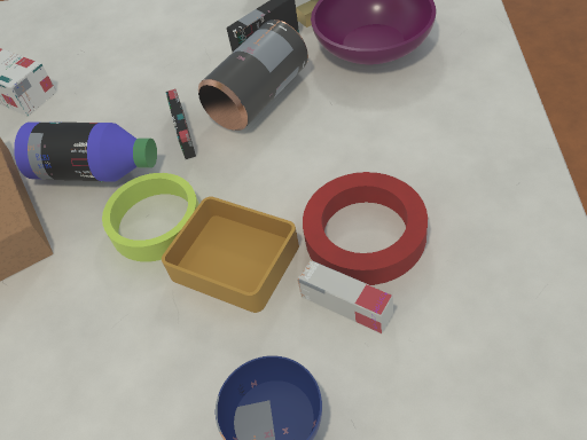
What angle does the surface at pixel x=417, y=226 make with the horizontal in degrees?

0

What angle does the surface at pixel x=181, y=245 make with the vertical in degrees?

1

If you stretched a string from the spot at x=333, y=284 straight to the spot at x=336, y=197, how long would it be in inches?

4.0

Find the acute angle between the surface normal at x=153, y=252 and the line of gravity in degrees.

90

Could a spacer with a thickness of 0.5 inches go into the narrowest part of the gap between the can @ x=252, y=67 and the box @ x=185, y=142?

yes

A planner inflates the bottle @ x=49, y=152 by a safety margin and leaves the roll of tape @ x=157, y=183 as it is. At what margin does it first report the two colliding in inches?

0.3

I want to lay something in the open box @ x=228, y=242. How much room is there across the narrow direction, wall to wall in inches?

3.0

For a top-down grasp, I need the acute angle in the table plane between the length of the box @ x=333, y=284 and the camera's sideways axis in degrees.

31

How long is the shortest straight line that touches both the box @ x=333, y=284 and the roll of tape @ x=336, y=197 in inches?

0.3

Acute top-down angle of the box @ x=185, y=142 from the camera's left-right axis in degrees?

73

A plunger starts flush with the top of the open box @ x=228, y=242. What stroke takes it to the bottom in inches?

1.0

